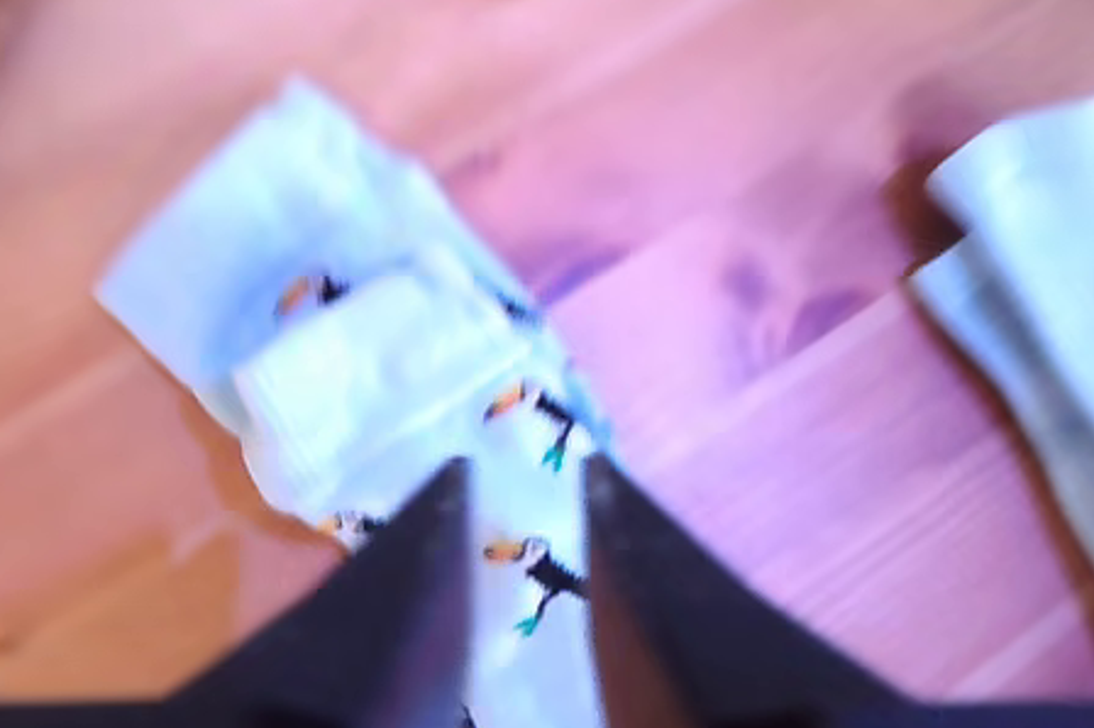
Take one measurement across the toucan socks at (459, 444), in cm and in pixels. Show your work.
Actual size ≈ 7.4 cm
Edges: (335, 536), (570, 364)
Apparent size = √((570 - 335)² + (536 - 364)²) = 291 px
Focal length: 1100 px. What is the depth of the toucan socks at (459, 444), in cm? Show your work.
Distance from the camera = focal length · actual size / apparent size = 1100 · 7.4 / 291 = 28.0 cm
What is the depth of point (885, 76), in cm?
32.4
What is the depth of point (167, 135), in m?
0.295
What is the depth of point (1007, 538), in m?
0.301
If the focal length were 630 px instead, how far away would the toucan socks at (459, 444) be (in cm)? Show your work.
Distance from the camera = focal length · actual size / apparent size = 630 · 7.4 / 291 = 16.0 cm
